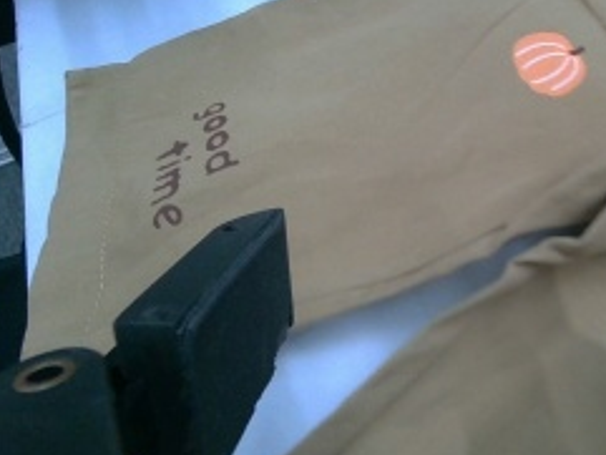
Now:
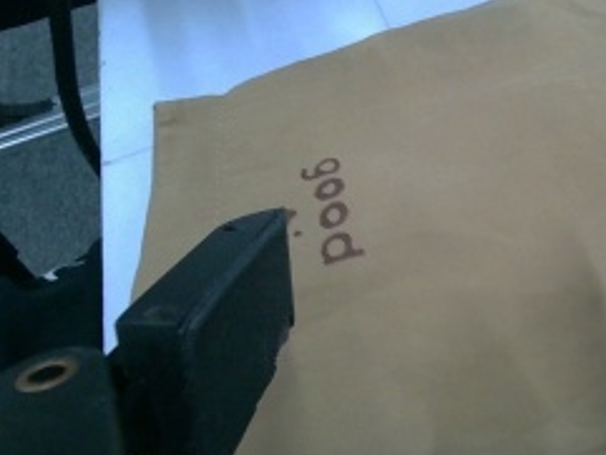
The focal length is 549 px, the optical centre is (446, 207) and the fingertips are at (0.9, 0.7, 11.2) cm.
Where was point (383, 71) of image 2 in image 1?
[262, 33]
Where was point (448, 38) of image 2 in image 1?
[315, 3]
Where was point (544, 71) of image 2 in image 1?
[390, 20]
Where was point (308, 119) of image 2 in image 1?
[199, 74]
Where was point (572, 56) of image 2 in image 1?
[413, 7]
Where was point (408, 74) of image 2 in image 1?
[282, 33]
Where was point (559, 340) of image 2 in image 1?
[392, 209]
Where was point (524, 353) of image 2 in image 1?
[364, 221]
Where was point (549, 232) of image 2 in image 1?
[386, 133]
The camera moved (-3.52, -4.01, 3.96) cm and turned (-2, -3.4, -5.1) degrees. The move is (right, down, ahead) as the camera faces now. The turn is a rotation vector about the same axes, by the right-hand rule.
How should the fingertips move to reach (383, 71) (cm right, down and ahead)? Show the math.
Match in image 1: (262, 33)
Lens distortion: small
Without the rotation = (262, 33) rotated by (2, 3.4, 5.1) degrees = (312, 1)
Disparity in x = 312 - 383 = -71 px
Pixels from centre = 312 - 446 = -134 px
Depth = (focal length * move right - pixels from centre * move ahead) / disparity = (549 * (-3.52) - (-134) * 3.96) / (-71) = (-1932.48 - (-530.64)) / (-71) = -1401.84 / (-71) = 19.7 cm
Right of the camera = (x - centre x) * depth / focal length = (383 - 446) * 19.7 / 549 = -2.3 cm
Down from the camera = (y - centre y) * depth / focal length = (71 - 207) * 19.7 / 549 = -4.9 cm
From the fingertips = (right, down, depth) - fingertips = (-2.3, -4.9, 19.7) - (0.9, 0.7, 11.2) = (-3.2, -5.6, 8.5) cm
If I closed now, would that point be between the fingertips? no
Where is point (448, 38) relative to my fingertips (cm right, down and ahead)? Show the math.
Match in image 1: (315, 3)
Lens distortion: small
Without the rotation = (315, 3) rotated by (2, 3.4, 5.1) degrees = (367, -26)
Disparity in x = 367 - 448 = -81 px
Pixels from centre = 367 - 446 = -79 px
Depth = (focal length * move right - pixels from centre * move ahead) / disparity = (549 * (-3.52) - (-79) * 3.96) / (-81) = (-1932.48 - (-312.84)) / (-81) = -1619.64 / (-81) = 20.0 cm
Right of the camera = (x - centre x) * depth / focal length = (448 - 446) * 20.0 / 549 = 0.1 cm
Down from the camera = (y - centre y) * depth / focal length = (38 - 207) * 20.0 / 549 = -6.2 cm
From the fingertips = (right, down, depth) - fingertips = (0.1, -6.2, 20.0) - (0.9, 0.7, 11.2) = (-0.8, -6.9, 8.8) cm
If I closed now, would that point be between the fingertips? no
